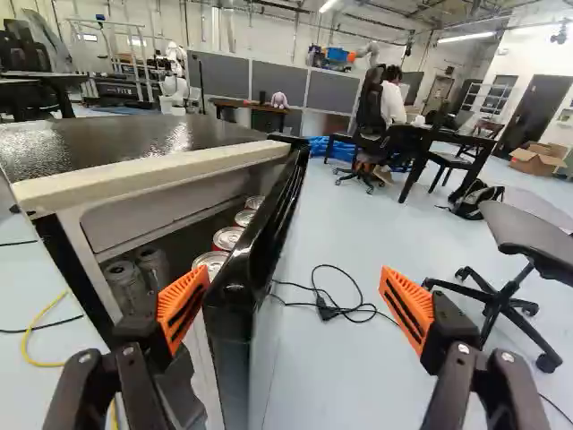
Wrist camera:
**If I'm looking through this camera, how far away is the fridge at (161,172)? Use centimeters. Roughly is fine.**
Depth: 28 cm.

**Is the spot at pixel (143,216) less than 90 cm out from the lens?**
yes

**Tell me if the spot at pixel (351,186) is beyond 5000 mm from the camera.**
no

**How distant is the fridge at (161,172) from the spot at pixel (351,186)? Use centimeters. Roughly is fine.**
Roughly 253 cm.

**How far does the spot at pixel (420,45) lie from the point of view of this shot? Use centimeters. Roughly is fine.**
Roughly 649 cm from the viewpoint.

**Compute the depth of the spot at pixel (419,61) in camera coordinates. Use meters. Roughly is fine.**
Looks like 6.67 m.

